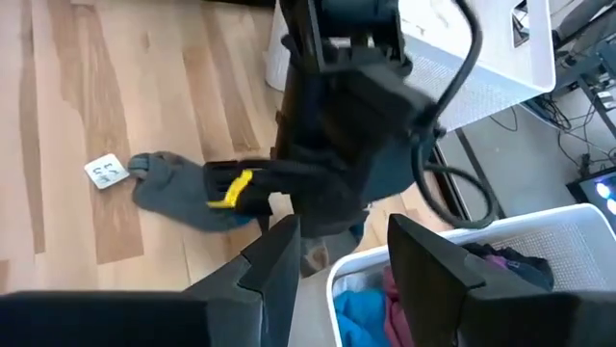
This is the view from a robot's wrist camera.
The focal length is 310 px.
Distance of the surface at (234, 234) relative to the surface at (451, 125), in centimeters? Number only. 38.9
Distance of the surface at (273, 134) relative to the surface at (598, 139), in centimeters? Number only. 319.7
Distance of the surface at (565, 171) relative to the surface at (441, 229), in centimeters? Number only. 264.4
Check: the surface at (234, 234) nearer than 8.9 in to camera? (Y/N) N
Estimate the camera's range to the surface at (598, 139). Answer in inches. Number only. 100.6
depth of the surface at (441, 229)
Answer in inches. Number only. 21.8
